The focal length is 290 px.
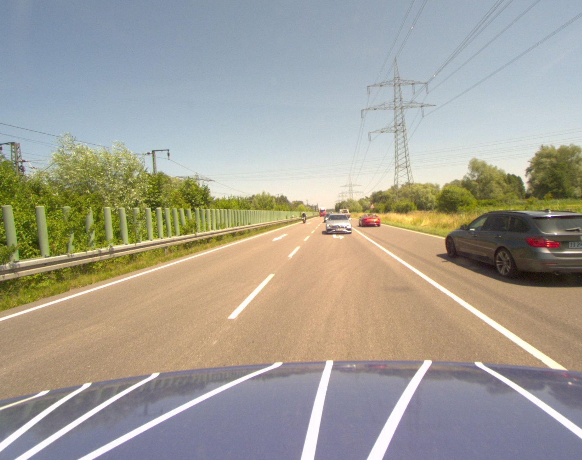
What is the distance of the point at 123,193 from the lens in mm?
14528

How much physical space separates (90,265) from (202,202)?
13882mm

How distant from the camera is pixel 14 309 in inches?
253

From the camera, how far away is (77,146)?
13.3 m

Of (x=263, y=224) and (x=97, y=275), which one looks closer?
(x=97, y=275)

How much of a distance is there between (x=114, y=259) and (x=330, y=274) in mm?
6463

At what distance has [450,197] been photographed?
36.1 metres

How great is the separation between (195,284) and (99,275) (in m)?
3.50

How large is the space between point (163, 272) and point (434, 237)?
44.1 ft

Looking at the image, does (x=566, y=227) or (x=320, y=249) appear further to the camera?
(x=320, y=249)

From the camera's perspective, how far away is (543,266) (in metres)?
4.55

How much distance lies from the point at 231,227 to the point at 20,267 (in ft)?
43.1

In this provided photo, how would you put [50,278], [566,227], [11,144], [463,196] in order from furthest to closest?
[463,196]
[11,144]
[50,278]
[566,227]

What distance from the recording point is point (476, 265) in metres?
6.80

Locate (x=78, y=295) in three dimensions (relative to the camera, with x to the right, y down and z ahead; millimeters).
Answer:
(-4680, 1447, 7391)

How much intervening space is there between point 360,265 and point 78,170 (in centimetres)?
1246

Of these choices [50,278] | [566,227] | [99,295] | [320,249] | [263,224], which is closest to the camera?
[566,227]

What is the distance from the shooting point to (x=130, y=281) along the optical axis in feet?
28.3

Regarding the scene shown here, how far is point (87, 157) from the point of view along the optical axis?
1344cm

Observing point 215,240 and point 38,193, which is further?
point 215,240

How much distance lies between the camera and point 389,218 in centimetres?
4035

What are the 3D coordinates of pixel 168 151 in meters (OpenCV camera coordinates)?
(-11.10, -7.36, 28.67)

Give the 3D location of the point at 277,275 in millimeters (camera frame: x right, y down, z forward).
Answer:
(-288, 1217, 7978)
